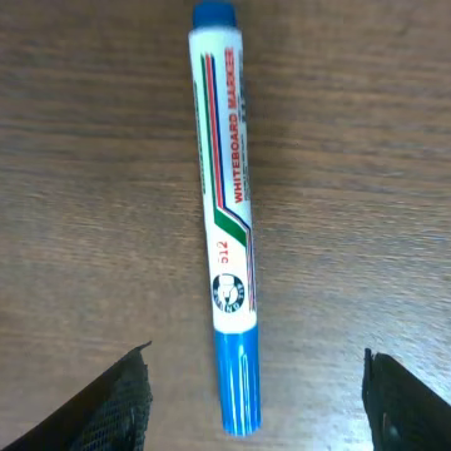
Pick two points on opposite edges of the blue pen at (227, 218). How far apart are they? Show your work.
Physical span: about 1.5 cm
Edge pixels: (205, 220), (251, 216)
Span in the image = sqrt((251 - 205)^2 + (220 - 216)^2) = 46 px
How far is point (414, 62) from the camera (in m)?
0.132
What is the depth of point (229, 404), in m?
0.140
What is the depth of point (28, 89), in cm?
13.6
